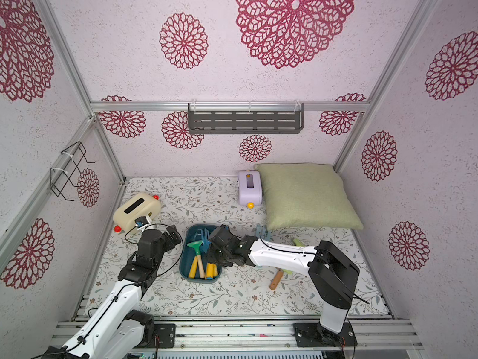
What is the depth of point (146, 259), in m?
0.61
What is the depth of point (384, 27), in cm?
75.9
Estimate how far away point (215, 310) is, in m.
0.81
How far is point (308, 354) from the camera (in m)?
0.72
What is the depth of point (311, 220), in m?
0.95
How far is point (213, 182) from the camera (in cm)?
123.2
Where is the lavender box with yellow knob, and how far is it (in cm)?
(250, 189), 105.7 cm
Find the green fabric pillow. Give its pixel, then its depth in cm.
(296, 196), 98.5 cm
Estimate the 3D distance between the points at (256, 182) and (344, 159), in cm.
49.0
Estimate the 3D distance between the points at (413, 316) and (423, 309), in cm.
5.6
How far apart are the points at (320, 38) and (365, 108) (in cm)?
37.0
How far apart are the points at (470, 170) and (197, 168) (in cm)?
102.8
